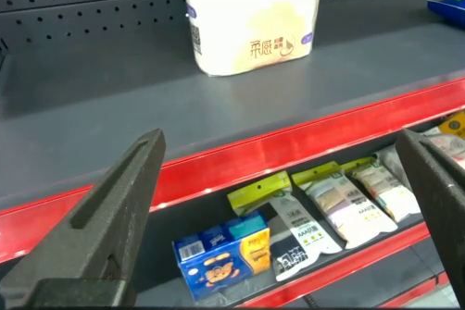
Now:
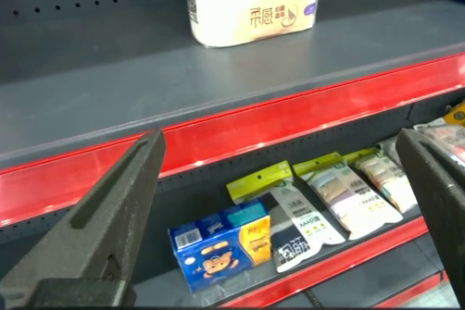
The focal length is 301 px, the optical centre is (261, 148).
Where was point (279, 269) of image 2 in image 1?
[278, 278]
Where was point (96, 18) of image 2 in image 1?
[104, 43]
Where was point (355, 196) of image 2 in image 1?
[351, 206]
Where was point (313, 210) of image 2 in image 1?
[311, 220]
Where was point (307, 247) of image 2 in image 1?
[305, 256]
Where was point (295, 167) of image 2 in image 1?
[293, 176]
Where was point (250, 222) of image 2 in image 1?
[250, 234]
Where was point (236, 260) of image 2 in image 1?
[237, 270]
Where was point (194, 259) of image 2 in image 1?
[197, 270]
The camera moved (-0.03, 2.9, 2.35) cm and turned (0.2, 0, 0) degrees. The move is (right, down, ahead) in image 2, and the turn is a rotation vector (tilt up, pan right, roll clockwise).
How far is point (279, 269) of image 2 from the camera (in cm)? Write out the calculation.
In image 1: (278, 278)
Lens distortion: small
Without the rotation = (278, 278) rotated by (-0.2, 0, 0) degrees = (278, 279)
Disparity in y = 279 − 269 = 10 px
Pixels from centre = 279 − 148 = 131 px
Depth = (focal length × move down − pixels from centre × move ahead) / disparity = (301 × 2.9 − 131 × 2.35) / 10 = (872.9 − 307.85) / 10 = 565.05 / 10 = 56.5 cm
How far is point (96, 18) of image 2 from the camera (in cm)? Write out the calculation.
In image 1: (104, 43)
Lens distortion: small
Without the rotation = (104, 43) rotated by (-0.2, 0, 0) degrees = (104, 44)
Disparity in y = 44 − 18 = 26 px
Pixels from centre = 44 − 148 = -104 px
Depth = (focal length × move down − pixels from centre × move ahead) / disparity = (301 × 2.9 − (-104) × 2.35) / 26 = (872.9 − (-244.4)) / 26 = 1117.3 / 26 = 43.0 cm
